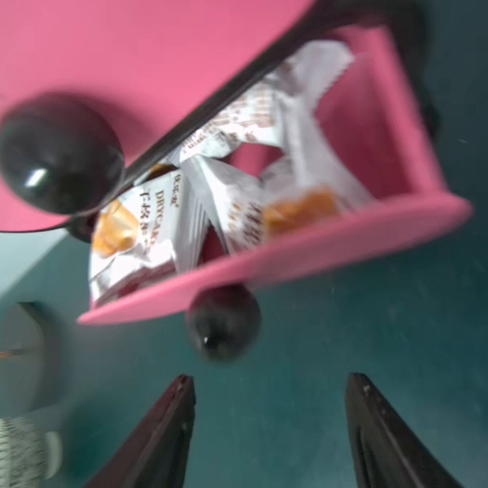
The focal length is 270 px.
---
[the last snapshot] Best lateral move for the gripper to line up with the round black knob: left.
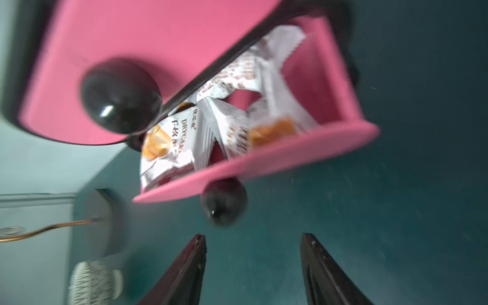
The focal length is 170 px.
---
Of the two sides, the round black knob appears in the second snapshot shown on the left.
